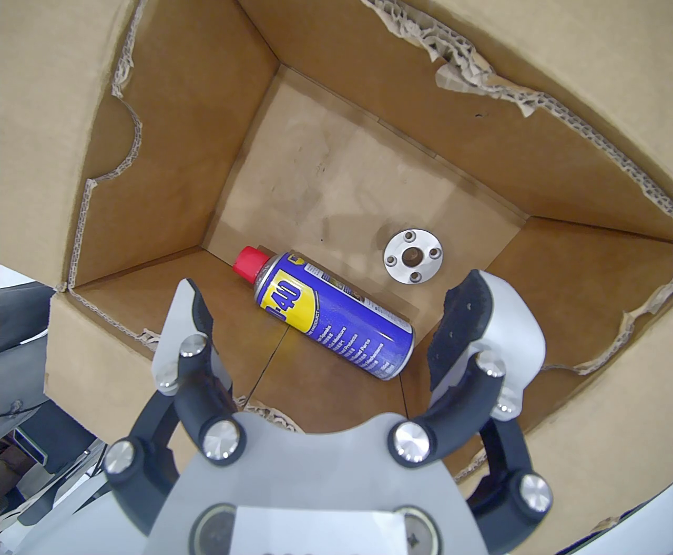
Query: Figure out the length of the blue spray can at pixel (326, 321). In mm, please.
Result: 193
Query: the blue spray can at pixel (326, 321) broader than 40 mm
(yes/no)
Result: Yes
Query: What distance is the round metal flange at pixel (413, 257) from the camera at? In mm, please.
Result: 247
